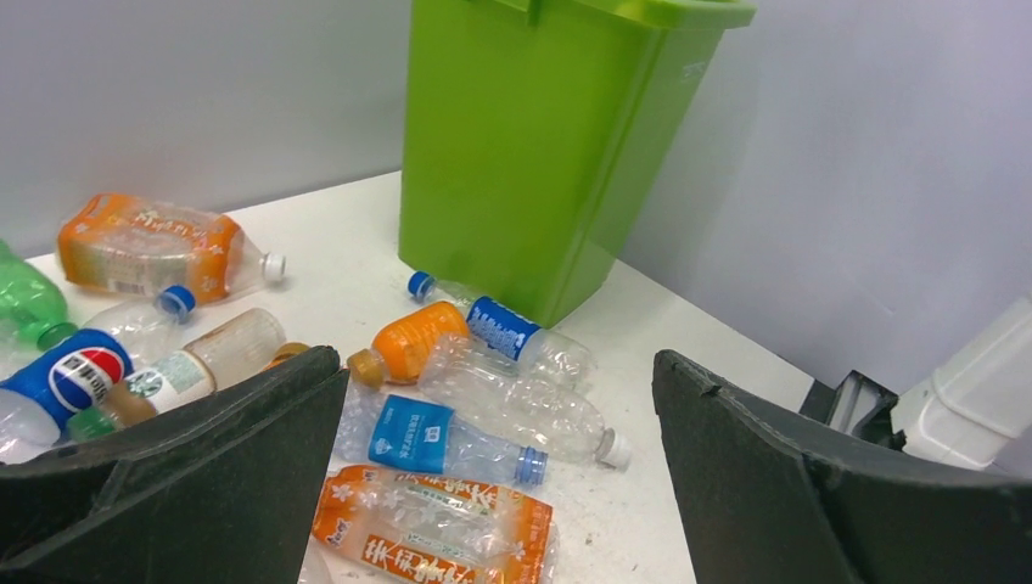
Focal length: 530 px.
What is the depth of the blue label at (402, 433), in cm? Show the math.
Physical size ≈ 6.1 cm
Edges: (376, 427), (446, 443)
Apparent size = √((446 - 376)² + (443 - 427)²) = 72 px
Depth = focal length · physical size / apparent size = 530 · 6.1 / 72 = 44.9 cm
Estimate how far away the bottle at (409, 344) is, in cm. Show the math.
Physical size ≈ 11.5 cm
Edges: (364, 383), (455, 307)
Apparent size = √((455 - 364)² + (383 - 307)²) = 119 px
Depth = focal length · physical size / apparent size = 530 · 11.5 / 119 = 51.2 cm
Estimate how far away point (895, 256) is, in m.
0.66
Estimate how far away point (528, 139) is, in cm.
49.6
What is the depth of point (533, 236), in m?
0.55
